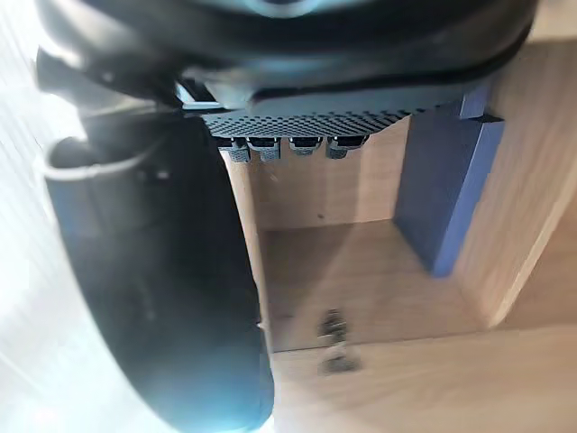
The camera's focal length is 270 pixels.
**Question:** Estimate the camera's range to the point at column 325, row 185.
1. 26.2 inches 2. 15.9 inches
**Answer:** 1

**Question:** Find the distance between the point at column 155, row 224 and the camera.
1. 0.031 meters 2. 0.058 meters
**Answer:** 2

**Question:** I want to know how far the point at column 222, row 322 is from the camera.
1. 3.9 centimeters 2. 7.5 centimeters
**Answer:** 2

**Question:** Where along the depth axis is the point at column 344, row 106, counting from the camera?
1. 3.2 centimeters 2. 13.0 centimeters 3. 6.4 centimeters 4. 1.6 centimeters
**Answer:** 3

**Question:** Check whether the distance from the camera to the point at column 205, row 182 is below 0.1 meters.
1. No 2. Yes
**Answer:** 2

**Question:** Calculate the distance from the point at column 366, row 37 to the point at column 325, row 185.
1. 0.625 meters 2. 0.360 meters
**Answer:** 1

